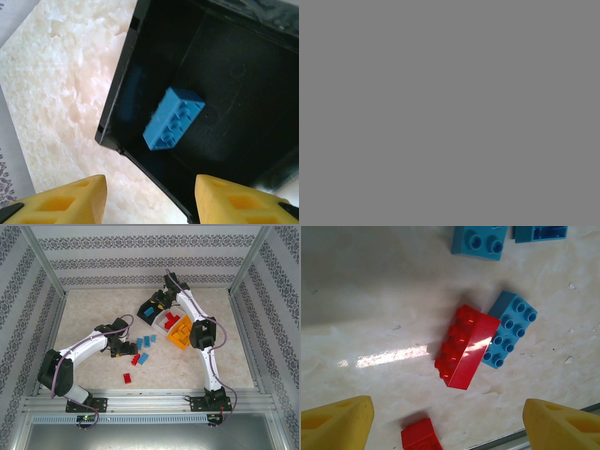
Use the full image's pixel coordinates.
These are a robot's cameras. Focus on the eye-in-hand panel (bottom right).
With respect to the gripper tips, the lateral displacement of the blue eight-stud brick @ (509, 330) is 52 millimeters right.
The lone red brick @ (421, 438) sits 170 millimeters from the camera.
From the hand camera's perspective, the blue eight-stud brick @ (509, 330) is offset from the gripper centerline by 10 millimeters up.
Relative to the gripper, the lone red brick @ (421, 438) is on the left.
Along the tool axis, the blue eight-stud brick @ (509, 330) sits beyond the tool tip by 78 millimeters.
